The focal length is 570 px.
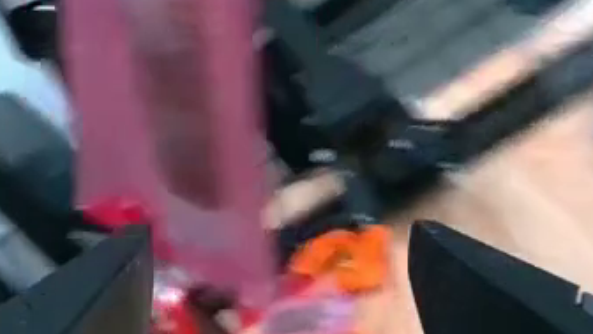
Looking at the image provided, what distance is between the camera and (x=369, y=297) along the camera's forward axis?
1.890 ft

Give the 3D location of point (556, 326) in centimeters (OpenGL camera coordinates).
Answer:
(3.0, -1.8, -7.0)

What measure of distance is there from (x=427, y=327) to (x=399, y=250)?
515 millimetres

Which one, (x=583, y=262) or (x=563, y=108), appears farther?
(x=563, y=108)

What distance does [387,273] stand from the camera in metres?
0.590

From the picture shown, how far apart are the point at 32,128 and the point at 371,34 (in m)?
2.226

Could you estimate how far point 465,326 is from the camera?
0.089m

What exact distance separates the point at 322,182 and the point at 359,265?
0.221 m

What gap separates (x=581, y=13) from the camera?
71.2 centimetres

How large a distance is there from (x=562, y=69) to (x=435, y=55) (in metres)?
2.464

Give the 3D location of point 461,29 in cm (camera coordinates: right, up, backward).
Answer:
(85.6, 72.5, -308.7)

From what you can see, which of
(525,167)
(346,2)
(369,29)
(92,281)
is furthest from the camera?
(369,29)

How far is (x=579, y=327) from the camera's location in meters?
0.070

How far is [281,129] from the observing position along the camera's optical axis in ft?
3.592

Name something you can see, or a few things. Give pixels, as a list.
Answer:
- pink candy [163,96]

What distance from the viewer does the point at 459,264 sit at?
9.0 cm

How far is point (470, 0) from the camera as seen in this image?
3298 millimetres

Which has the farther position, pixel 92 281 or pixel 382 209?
pixel 382 209
